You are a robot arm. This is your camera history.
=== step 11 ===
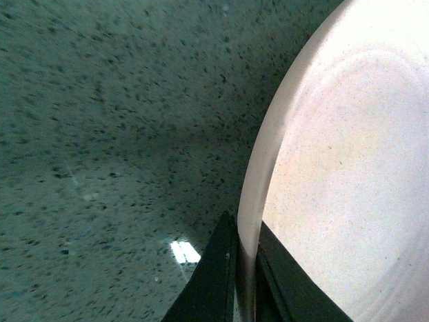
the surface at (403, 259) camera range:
7.1 in
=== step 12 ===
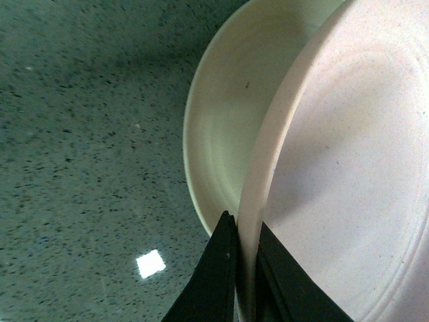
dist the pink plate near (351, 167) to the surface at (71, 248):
6.4 in
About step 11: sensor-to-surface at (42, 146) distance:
4.4 in
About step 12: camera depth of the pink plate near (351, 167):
5.6 in
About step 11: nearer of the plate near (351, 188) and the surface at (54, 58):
the surface at (54, 58)
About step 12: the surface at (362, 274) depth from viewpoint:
6.3 in
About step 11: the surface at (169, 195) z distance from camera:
5.2 in
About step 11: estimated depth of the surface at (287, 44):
5.5 in
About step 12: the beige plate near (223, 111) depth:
7.4 in
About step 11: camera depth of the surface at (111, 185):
4.8 in
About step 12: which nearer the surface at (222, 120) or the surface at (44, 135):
the surface at (44, 135)
